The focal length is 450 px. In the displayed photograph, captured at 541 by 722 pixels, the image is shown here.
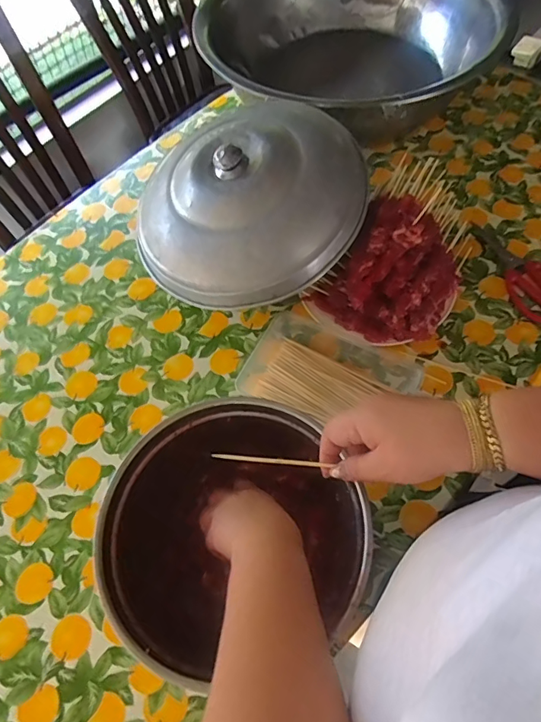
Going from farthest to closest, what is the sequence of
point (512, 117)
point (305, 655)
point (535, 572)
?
point (512, 117) → point (305, 655) → point (535, 572)

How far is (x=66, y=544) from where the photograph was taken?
1.965 feet

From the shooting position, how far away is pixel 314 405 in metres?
0.65

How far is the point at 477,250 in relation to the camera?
0.78m

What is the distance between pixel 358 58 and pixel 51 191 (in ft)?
3.02

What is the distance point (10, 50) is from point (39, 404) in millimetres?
953

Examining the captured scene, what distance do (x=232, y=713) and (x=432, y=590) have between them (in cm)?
14.5

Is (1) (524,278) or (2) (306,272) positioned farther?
(1) (524,278)

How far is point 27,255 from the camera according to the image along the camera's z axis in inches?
33.58

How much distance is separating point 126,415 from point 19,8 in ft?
4.31

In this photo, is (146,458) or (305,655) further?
(146,458)

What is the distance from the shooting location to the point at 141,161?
94.5 centimetres

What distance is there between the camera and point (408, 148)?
3.022ft

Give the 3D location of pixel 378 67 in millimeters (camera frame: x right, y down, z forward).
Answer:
(267, -729, 1122)

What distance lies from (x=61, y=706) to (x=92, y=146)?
142.7 cm

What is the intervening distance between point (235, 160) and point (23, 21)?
45.72 inches

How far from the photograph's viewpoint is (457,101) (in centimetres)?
96.8

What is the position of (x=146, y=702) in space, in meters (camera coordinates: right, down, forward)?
(-0.141, 0.387, 0.512)

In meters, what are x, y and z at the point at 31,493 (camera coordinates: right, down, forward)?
(-0.335, 0.186, 0.633)

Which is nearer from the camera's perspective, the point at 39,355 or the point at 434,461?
the point at 434,461

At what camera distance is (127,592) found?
51.7 cm

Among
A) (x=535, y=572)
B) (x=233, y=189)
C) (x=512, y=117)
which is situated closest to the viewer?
(x=535, y=572)

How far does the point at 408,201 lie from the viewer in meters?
0.66
